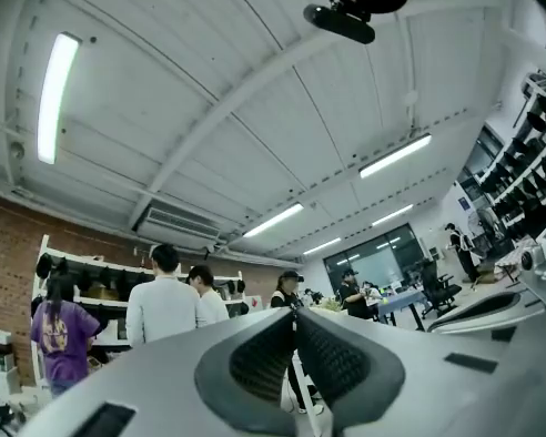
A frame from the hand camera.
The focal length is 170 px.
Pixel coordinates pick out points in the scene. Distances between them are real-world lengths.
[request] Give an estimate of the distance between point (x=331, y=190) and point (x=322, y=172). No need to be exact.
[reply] Roughly 0.4 metres.
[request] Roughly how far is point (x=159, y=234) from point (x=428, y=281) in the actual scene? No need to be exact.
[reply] Roughly 5.0 metres.
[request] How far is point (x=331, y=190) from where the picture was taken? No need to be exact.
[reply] Roughly 2.7 metres.
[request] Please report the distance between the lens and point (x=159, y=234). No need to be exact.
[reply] Roughly 2.6 metres.
